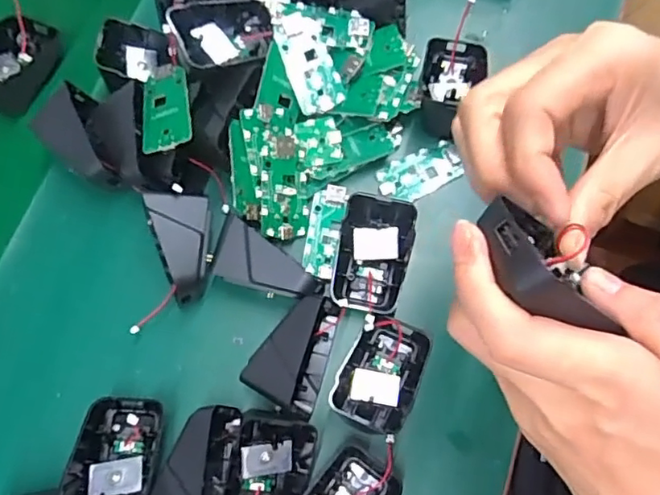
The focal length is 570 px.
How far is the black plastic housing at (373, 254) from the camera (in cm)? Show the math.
Endpoints: (385, 198), (363, 311)
Actual size ≈ 7.3 cm
Size in the image = √((385 − 363)² + (311 − 198)²) = 115 px
Depth = focal length × actual size ÷ size in the image = 570 × 7.3 ÷ 115 = 36.2 cm
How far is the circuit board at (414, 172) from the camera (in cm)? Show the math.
Endpoints: (377, 189), (460, 160)
Actual size ≈ 6.1 cm
Size in the image = √((460 − 377)² + (189 − 160)²) = 88 px
Depth = focal length × actual size ÷ size in the image = 570 × 6.1 ÷ 88 = 39.5 cm
